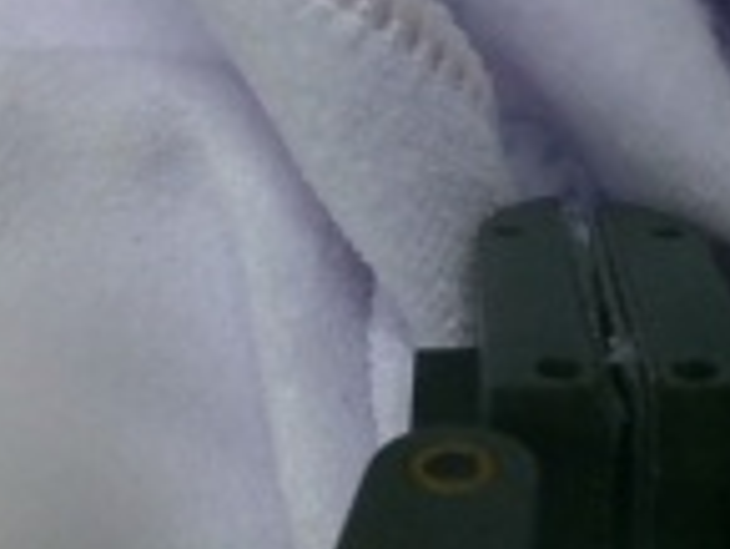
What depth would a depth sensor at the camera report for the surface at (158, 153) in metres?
0.135
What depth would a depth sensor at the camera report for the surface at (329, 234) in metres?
0.120
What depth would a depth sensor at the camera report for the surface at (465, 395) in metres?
0.082
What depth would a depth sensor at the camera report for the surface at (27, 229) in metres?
0.133
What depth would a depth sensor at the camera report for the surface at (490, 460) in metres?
0.069
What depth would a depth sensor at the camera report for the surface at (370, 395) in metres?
0.108
